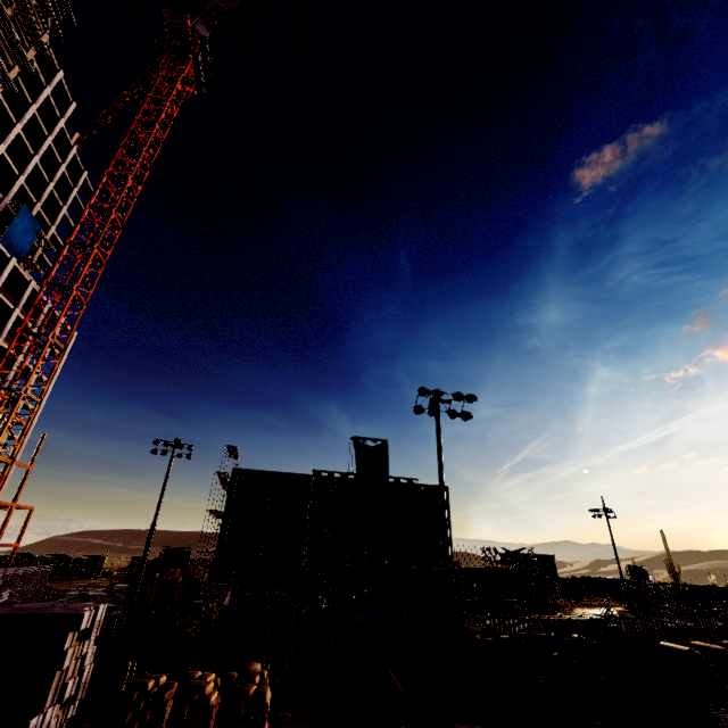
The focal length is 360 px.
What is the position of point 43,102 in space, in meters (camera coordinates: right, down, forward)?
(-42.12, -34.34, 47.88)

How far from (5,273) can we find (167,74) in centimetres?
3633

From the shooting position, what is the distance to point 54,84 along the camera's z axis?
4716 cm

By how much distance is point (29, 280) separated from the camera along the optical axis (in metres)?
42.9

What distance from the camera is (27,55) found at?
1668 inches

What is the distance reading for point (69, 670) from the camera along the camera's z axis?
909 cm

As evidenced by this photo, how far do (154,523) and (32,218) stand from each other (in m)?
44.3

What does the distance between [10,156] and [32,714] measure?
63320 mm

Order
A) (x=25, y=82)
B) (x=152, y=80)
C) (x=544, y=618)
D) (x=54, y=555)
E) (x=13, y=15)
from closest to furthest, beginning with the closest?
1. (x=544, y=618)
2. (x=13, y=15)
3. (x=25, y=82)
4. (x=54, y=555)
5. (x=152, y=80)

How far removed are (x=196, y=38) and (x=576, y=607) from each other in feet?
294

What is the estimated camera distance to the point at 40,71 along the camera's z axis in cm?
4816

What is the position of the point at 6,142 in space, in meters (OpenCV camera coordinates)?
(-40.57, -25.09, 41.28)

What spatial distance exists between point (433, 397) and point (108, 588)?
1786 inches

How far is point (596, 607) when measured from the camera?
132ft

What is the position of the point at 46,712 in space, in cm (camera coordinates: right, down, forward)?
(-723, 792, 827)

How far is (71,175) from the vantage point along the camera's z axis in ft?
188

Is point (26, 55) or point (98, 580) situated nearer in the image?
point (26, 55)

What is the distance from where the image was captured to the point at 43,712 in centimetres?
827

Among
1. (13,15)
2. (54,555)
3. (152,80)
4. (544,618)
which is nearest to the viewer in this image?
(544,618)

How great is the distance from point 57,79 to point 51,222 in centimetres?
1813

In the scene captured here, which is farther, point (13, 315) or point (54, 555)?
point (54, 555)

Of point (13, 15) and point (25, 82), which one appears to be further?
point (25, 82)

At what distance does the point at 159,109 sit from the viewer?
1825 inches
